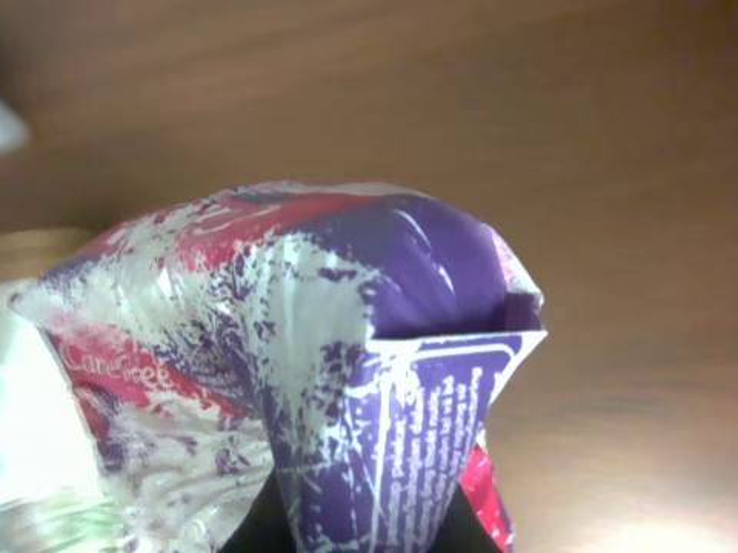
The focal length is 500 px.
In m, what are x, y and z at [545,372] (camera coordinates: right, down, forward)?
(0.111, 0.061, 0.320)

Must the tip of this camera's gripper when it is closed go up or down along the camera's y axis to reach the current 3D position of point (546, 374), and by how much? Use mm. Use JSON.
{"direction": "down", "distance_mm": 27}

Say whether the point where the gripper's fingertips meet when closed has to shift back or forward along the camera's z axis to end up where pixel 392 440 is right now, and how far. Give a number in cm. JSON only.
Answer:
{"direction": "back", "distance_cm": 3.6}

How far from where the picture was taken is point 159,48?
0.36m

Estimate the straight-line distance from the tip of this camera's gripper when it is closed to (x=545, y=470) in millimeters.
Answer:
253

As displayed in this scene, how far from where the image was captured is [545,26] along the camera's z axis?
37.9 cm

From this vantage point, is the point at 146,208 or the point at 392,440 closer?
the point at 392,440

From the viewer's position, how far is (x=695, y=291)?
339mm

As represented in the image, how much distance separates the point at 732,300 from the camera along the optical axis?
1.112 feet

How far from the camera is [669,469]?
0.31 meters

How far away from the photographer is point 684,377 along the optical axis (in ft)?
1.07

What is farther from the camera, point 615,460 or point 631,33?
point 631,33

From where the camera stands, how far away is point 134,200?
12.96 inches

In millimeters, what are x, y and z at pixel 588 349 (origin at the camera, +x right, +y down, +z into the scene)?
(141, 47, 325)

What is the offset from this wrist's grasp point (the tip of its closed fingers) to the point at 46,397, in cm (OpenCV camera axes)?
(-16.9, 3.0, 16.4)

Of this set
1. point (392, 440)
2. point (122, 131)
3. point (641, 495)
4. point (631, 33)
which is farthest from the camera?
point (631, 33)

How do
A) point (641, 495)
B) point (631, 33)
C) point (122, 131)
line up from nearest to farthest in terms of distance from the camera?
1. point (641, 495)
2. point (122, 131)
3. point (631, 33)

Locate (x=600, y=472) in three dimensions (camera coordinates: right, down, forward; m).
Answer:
(0.141, 0.120, 0.309)

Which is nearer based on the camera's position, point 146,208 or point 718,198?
point 146,208

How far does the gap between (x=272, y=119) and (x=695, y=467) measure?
0.36 meters

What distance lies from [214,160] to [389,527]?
1.049 feet

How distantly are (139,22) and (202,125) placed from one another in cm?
9.9

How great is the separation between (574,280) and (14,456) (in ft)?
1.12

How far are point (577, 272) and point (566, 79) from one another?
14.7 centimetres

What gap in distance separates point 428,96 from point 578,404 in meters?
0.23

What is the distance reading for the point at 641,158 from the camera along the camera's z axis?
359 mm

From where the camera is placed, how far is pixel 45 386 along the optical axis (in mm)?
260
